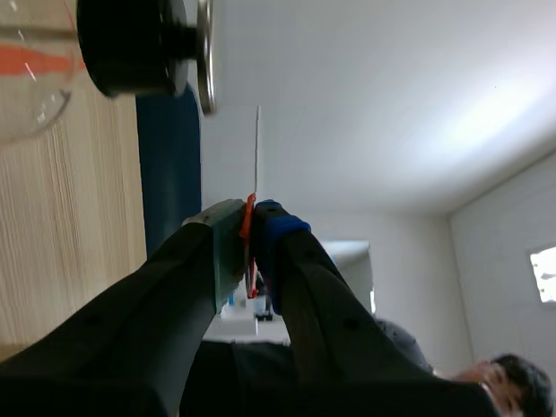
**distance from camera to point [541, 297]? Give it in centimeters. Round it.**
214 cm

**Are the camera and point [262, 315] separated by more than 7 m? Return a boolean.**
False

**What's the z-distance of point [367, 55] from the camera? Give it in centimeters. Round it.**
138 cm

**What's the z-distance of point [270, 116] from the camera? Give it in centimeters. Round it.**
175 cm

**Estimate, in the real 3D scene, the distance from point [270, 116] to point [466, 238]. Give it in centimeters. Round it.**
206 cm

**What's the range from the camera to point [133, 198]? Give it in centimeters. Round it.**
49 cm

